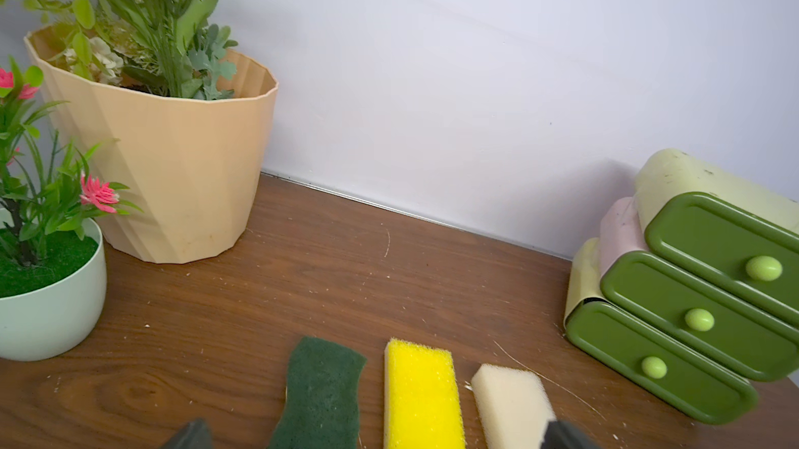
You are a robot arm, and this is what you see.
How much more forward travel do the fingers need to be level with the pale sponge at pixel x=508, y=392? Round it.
0.18 meters
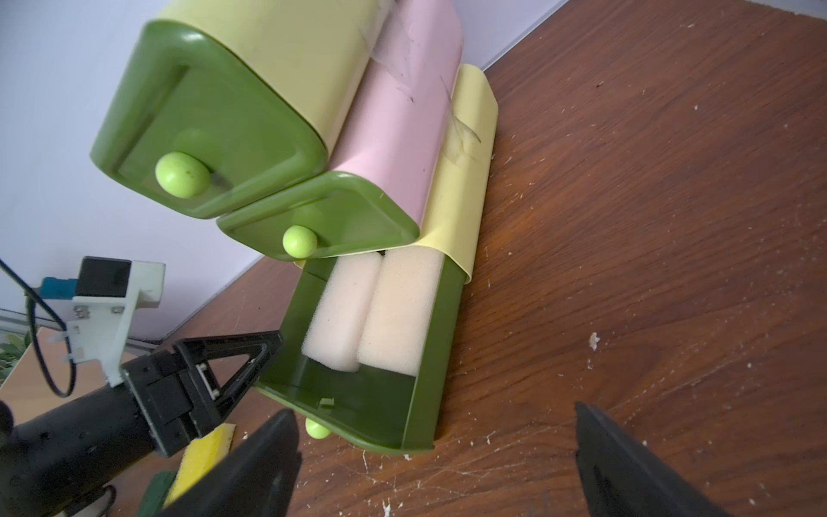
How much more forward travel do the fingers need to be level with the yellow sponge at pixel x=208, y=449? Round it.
0.15 meters
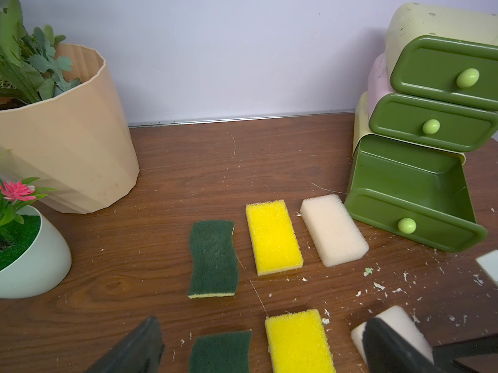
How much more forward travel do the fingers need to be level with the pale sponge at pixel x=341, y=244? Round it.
0.20 meters
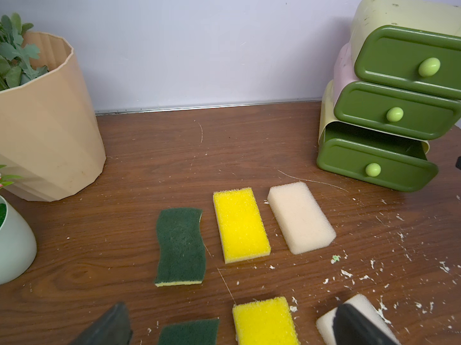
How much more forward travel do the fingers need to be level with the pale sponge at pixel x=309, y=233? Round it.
0.20 meters
